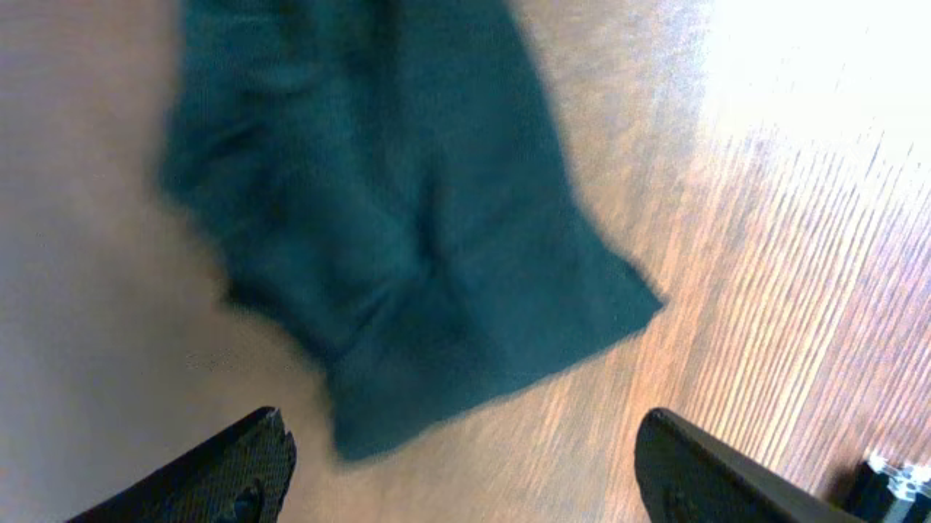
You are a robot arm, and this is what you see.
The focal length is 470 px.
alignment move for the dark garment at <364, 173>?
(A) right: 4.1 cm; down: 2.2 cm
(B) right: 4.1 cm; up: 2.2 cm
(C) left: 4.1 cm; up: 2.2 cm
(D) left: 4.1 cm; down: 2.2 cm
C
